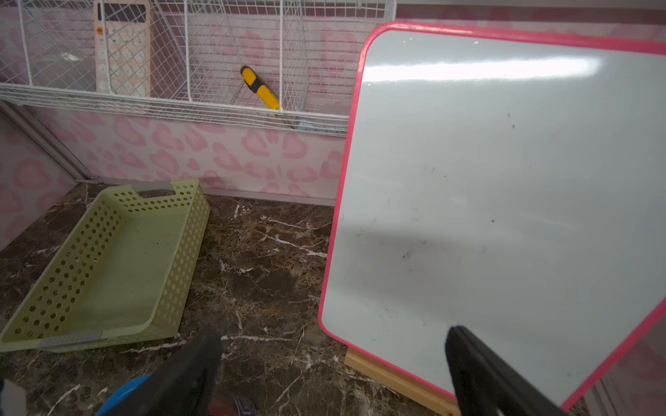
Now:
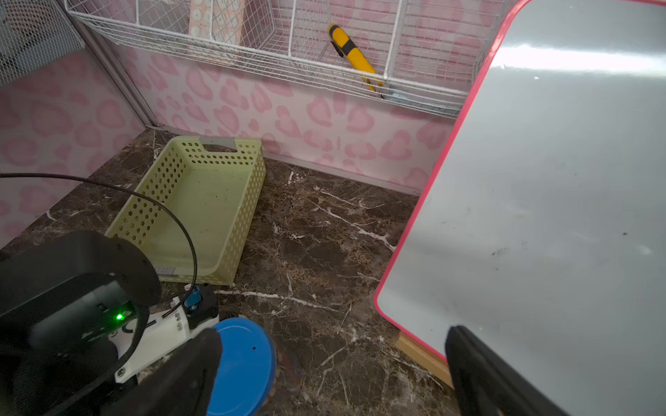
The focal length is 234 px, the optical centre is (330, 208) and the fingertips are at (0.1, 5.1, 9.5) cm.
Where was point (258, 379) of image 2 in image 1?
out of view
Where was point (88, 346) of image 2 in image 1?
out of view
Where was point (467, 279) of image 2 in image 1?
[391, 284]
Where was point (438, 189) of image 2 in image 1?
[347, 205]
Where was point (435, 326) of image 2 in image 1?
[377, 335]
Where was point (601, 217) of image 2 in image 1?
[472, 209]
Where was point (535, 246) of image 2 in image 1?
[433, 244]
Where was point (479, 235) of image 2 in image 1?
[389, 241]
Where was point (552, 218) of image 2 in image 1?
[438, 217]
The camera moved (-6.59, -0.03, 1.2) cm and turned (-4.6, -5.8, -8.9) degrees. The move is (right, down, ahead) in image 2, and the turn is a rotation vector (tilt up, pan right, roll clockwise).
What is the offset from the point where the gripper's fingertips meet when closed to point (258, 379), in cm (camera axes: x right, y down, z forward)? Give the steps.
Same point in image 1: out of view, so can't triangulate
Estimated depth: about 17.2 cm
Right of the camera: about -5.3 cm
Down from the camera: about 11.7 cm
From the fingertips = (right, down, depth) - fingertips = (-5.3, 11.7, 17.2) - (0.1, 5.1, 9.5) = (-5.4, 6.6, 7.7) cm
If I closed now, would that point be between the fingertips? no
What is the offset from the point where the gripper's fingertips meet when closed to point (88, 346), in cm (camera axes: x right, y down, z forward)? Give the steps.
Same point in image 1: out of view, so can't triangulate
Estimated depth: about 17.0 cm
Right of the camera: about -17.7 cm
Down from the camera: about 9.4 cm
From the fingertips = (right, down, depth) - fingertips = (-17.7, 9.4, 17.0) - (0.1, 5.1, 9.5) = (-17.8, 4.3, 7.5) cm
If I closed now, would that point be between the fingertips? no
